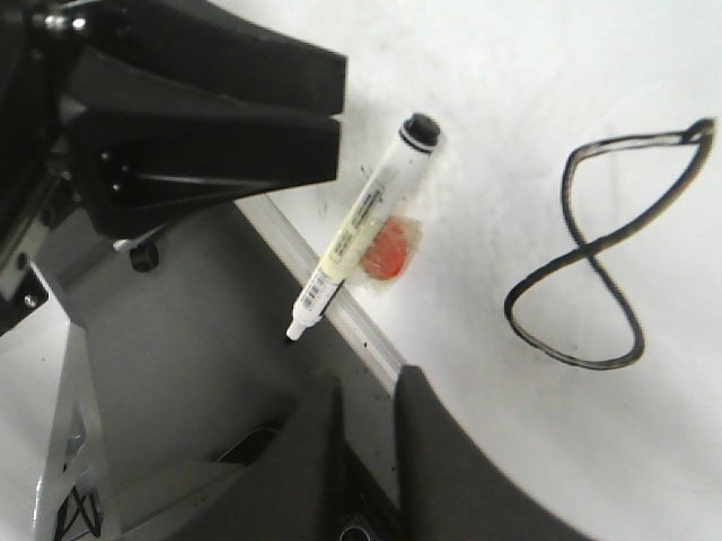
Q1. how far away is the surface at (318, 302) from the camera in this shot
Tell me briefly.
A1. Roughly 264 mm.

Q2. I need to know which of the surface at (408, 431) and the surface at (31, 351) is farther from the camera. Tell me briefly.
A2. The surface at (31, 351) lies farther out.

Q3. which is deeper the surface at (519, 404) or the surface at (204, 108)
Tell me briefly.
A3. the surface at (519, 404)

